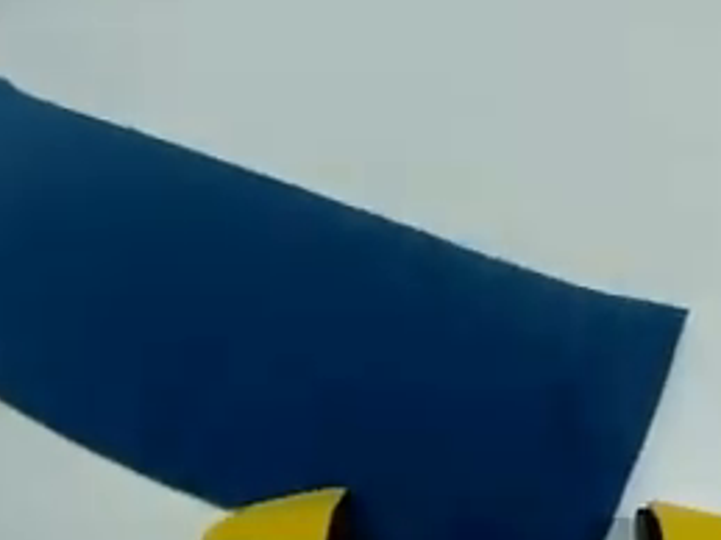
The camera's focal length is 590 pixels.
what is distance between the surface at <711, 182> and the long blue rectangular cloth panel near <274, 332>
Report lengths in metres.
About 0.151 m apart.
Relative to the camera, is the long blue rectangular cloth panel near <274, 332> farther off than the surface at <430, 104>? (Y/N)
N
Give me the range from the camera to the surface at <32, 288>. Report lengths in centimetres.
The depth is 19.7 cm.
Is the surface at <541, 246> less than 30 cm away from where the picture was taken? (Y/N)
Y
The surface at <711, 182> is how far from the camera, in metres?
Estimated at 0.173 m.
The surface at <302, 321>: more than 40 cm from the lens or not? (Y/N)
N
